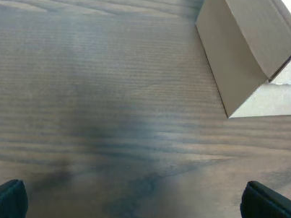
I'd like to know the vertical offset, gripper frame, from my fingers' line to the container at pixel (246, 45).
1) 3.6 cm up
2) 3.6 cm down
1) 3.6 cm up
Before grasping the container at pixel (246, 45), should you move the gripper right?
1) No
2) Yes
2) Yes
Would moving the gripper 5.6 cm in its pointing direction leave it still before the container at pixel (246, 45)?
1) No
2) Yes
2) Yes
